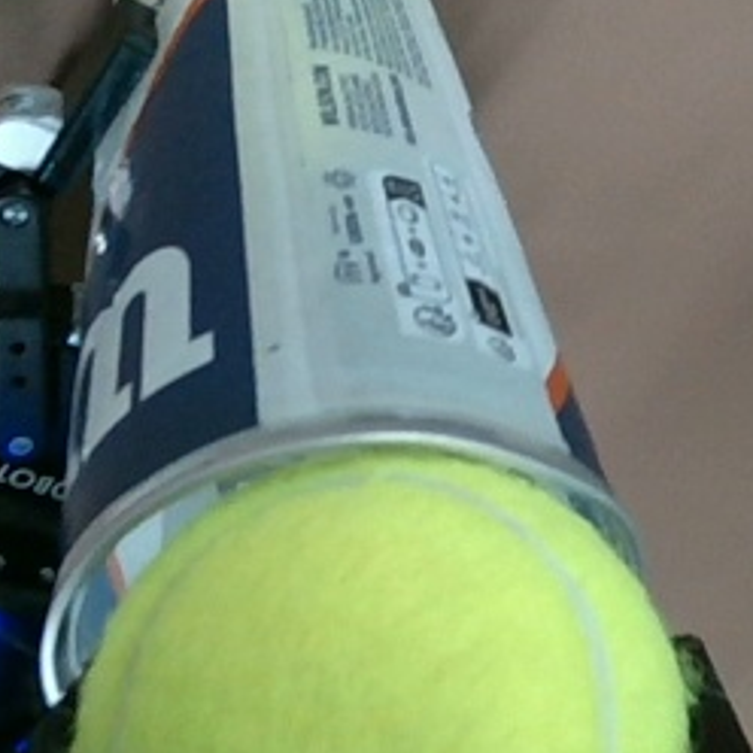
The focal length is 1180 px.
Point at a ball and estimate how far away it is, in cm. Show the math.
Location: (381, 748)
Opposite edges: (80, 713), (687, 713)
Apparent size = 687 - 80 = 607 px
Actual size ≈ 6.2 cm
Depth = focal length × actual size / apparent size = 1180 × 6.2 / 607 = 12.1 cm
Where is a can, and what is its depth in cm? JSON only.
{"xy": [311, 286], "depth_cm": 15.5}
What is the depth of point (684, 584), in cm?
52.6
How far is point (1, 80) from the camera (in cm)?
30.8
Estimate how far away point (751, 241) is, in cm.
41.0
